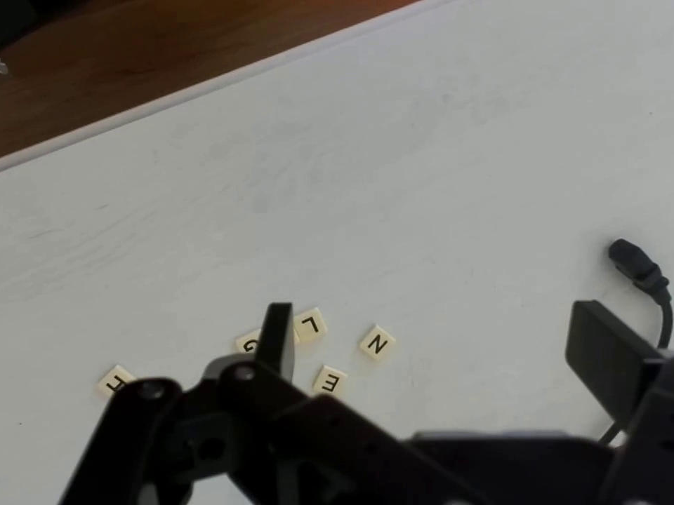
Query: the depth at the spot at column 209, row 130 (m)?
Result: 0.290 m from the camera.
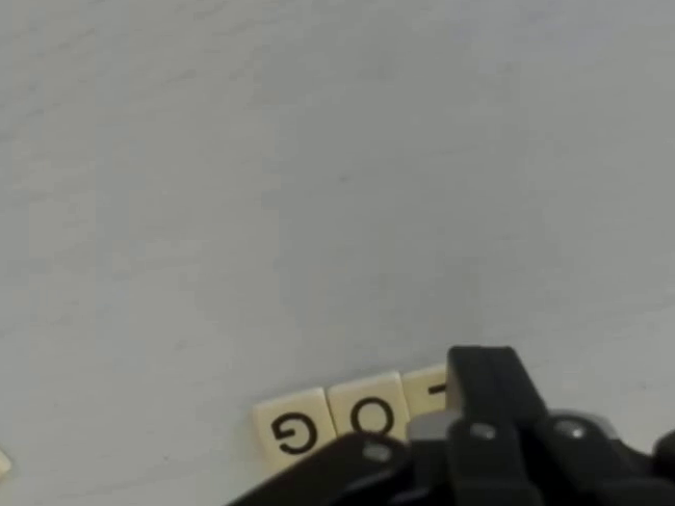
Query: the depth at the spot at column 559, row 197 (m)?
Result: 0.177 m from the camera.
